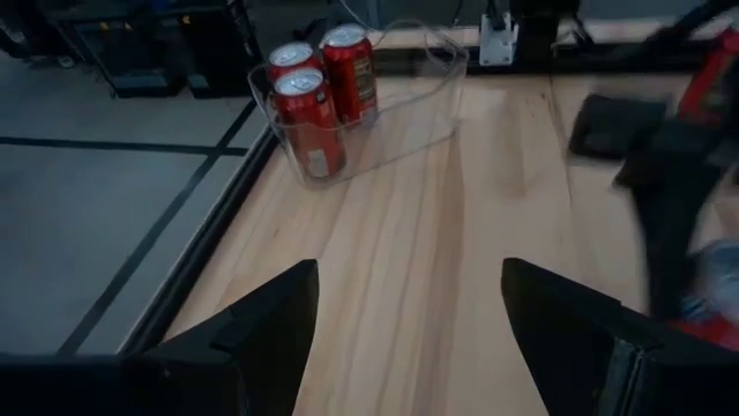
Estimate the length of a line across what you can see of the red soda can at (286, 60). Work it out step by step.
Real size ≈ 5.6 cm
Edges: (269, 65), (314, 54)
Apparent size = √((314 - 269)² + (65 - 54)²) = 46 px
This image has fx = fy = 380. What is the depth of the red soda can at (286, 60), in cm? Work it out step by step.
Depth = focal length · real size / apparent size = 380 · 5.6 / 46 = 46.3 cm
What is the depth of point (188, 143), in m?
2.201
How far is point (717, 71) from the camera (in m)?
0.393
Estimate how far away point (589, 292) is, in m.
0.080
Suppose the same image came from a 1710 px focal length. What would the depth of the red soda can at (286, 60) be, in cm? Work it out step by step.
Depth = focal length · real size / apparent size = 1710 · 5.6 / 46 = 208.2 cm
